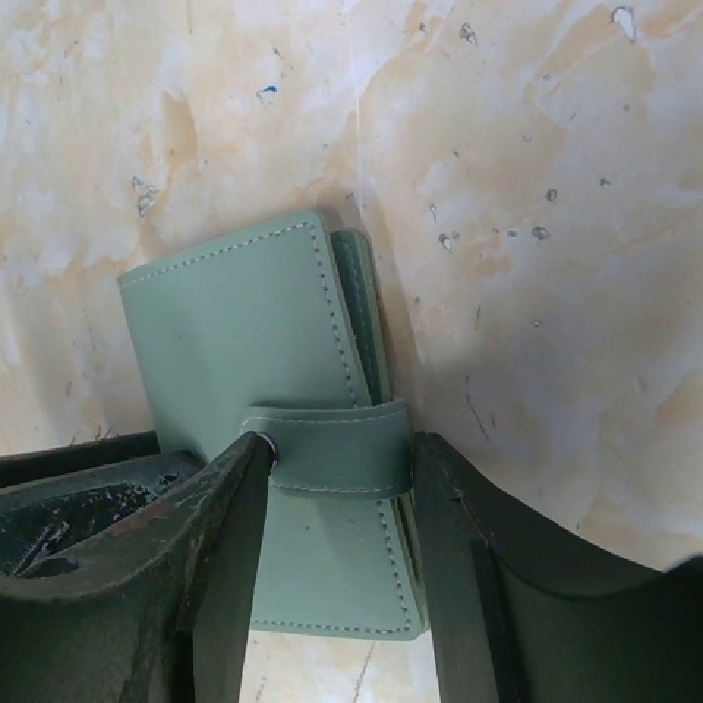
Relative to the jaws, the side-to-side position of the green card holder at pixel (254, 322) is 2.2 cm left.
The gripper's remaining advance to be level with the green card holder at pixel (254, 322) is 2.7 cm.
